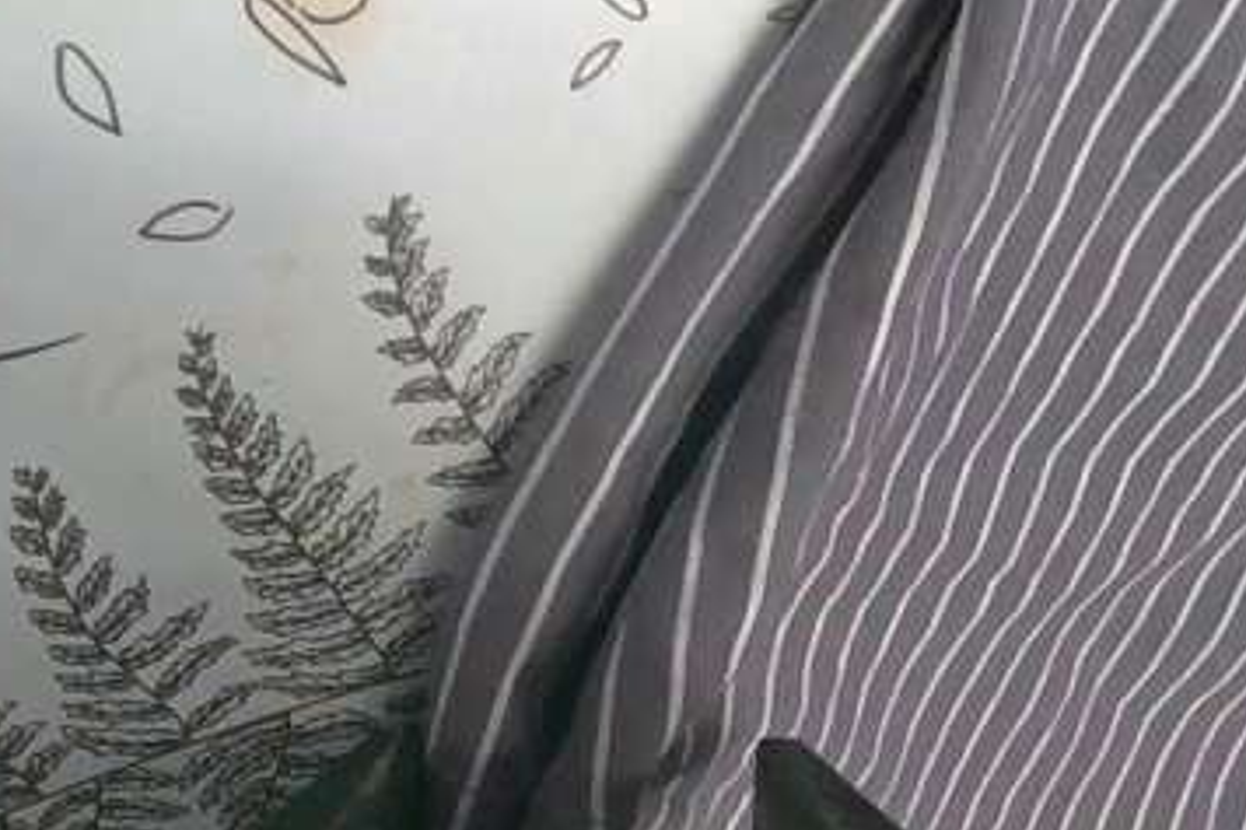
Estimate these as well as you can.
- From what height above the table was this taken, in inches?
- It's 4.2in up.
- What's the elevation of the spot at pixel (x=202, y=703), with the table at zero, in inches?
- It's 0.0in up.
